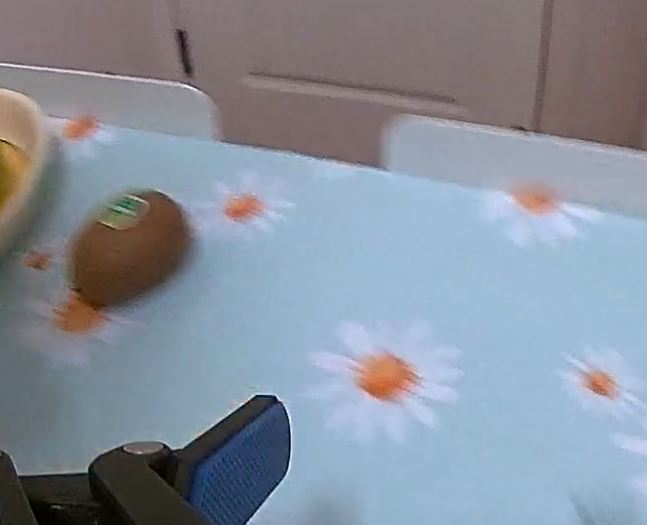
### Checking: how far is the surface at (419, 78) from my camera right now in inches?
About 54.1in

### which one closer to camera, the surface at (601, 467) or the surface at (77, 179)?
The surface at (601, 467)

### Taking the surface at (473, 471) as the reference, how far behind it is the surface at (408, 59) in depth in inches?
About 42.5in

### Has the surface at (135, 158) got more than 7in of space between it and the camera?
Yep

